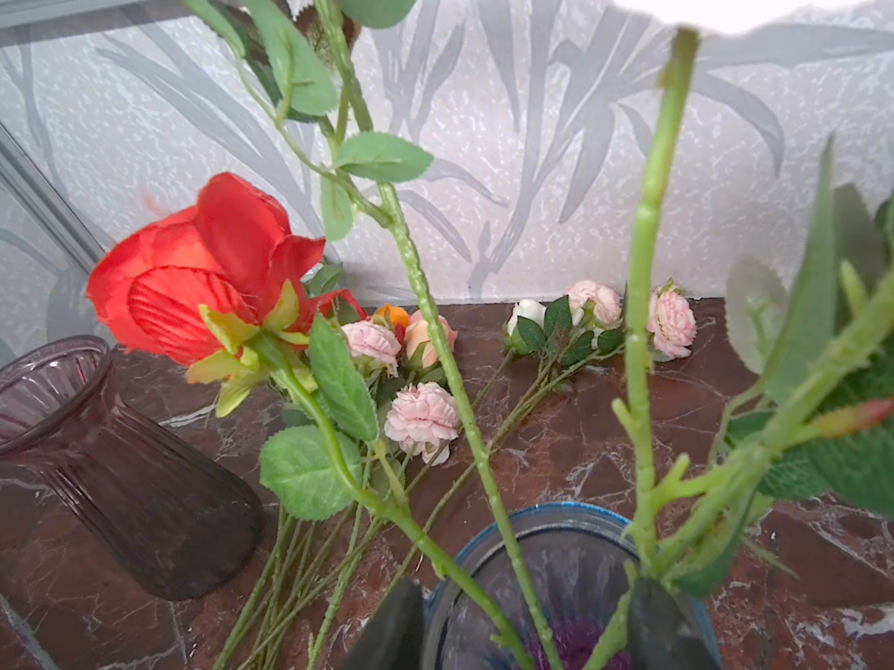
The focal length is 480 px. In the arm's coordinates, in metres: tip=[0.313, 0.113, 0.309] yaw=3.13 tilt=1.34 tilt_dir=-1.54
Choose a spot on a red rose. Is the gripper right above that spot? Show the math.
Red rose: at (220, 255)
Spot straight below the gripper: below the picture
Error right in the picture ≈ -0.097 m
Error up in the picture ≈ 0.103 m
Picture right, in the arm's axes = (cos(yaw), sin(yaw)) = (cos(3.13), sin(3.13)) = (-1.000, 0.012)
Picture up, in the arm's axes = (-sin(yaw), cos(yaw)) = (-0.012, -1.000)
Move = error right × picture right + error up × picture up = -0.097 × (-1.000, 0.012) + 0.103 × (-0.012, -1.000) = (0.096, -0.104) m
New position = tip + move = (0.313, 0.113) + (0.096, -0.104) = (0.409, 0.009) m
Length of the move = √(0.096² + (-0.104)²) = 0.142 m
Lined up (within 0.02 m)? 0.142 ≥ 0.02, so no
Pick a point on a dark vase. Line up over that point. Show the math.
Dark vase: at (172, 512)
Spot straight below the gripper: below the picture
Error right in the picture ≈ -0.311 m
Error up in the picture ≈ 0.166 m
Picture right, in the arm's axes = (cos(yaw), sin(yaw)) = (cos(3.13), sin(3.13)) = (-1.000, 0.012)
Picture up, in the arm's axes = (-sin(yaw), cos(yaw)) = (-0.012, -1.000)
Move = error right × picture right + error up × picture up = -0.311 × (-1.000, 0.012) + 0.166 × (-0.012, -1.000) = (0.309, -0.170) m
New position = tip + move = (0.313, 0.113) + (0.309, -0.170) = (0.622, -0.057) m
Length of the move = √(0.309² + (-0.170)²) = 0.353 m
Lined up before moving (within 0.02 m)? 0.353 ≥ 0.02, so no
